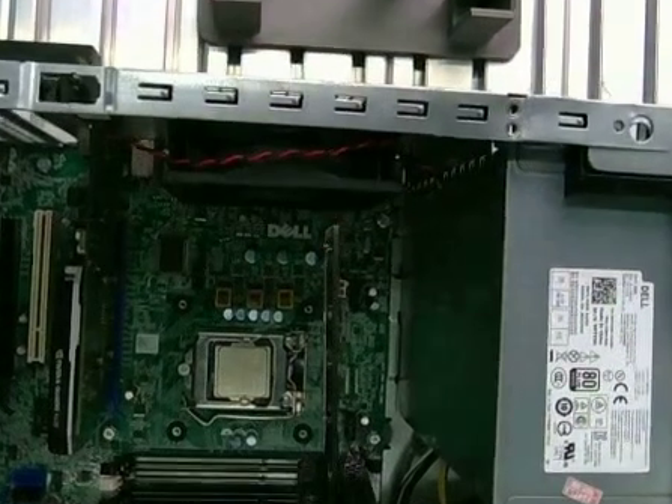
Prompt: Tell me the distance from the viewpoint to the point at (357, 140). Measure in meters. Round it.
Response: Roughly 0.22 m from the viewpoint.

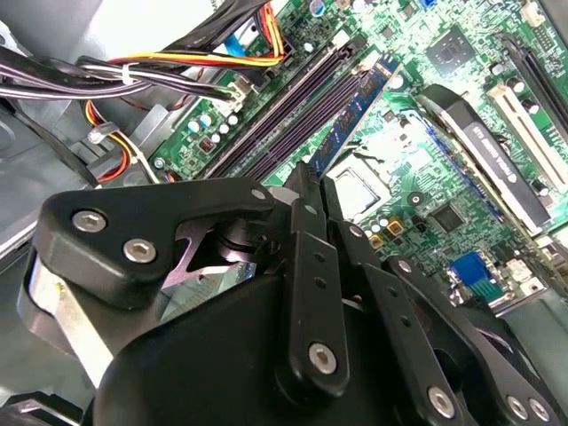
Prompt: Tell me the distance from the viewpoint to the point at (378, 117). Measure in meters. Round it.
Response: Roughly 0.23 m from the viewpoint.

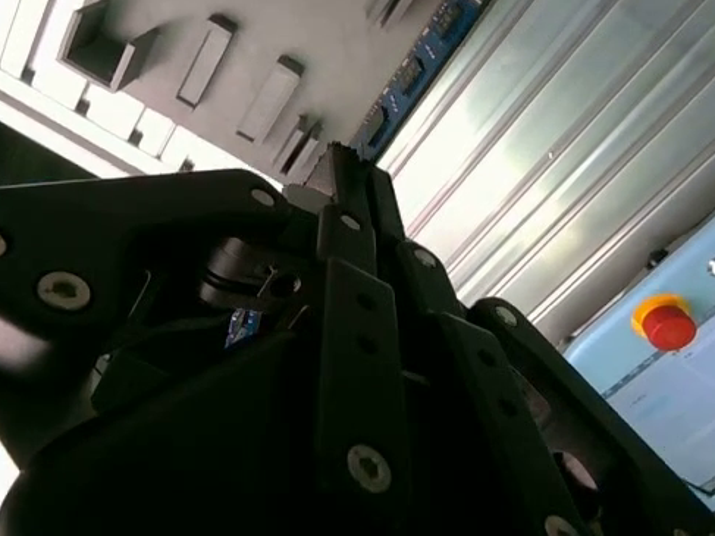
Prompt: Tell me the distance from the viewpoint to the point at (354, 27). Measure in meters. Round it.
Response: Roughly 0.33 m from the viewpoint.

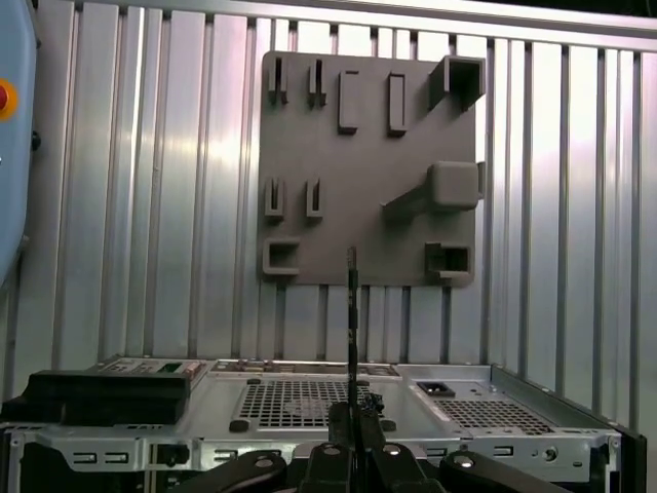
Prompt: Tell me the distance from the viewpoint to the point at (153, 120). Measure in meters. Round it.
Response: Roughly 0.37 m from the viewpoint.

